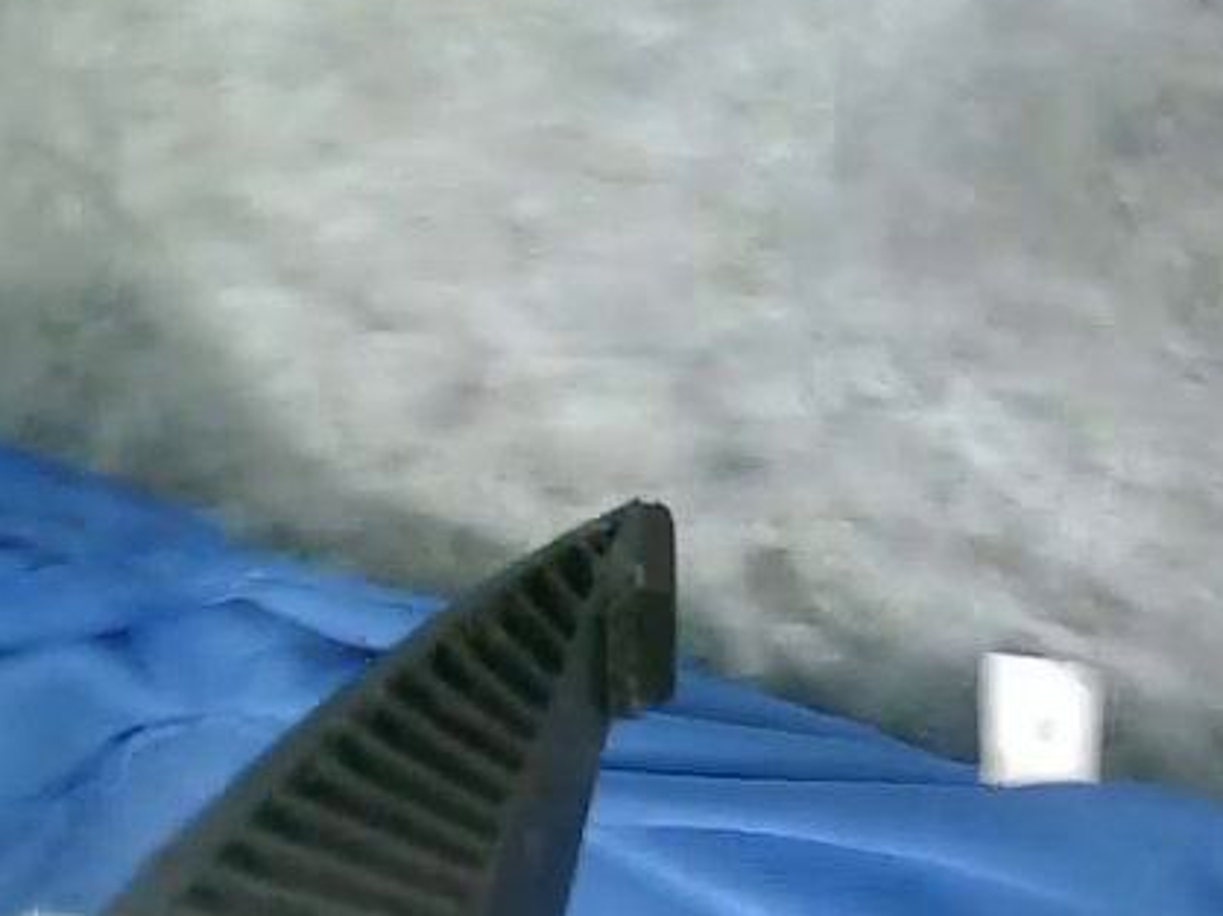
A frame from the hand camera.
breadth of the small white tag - 1.7 cm
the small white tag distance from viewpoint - 18.6 cm
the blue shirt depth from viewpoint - 17.3 cm
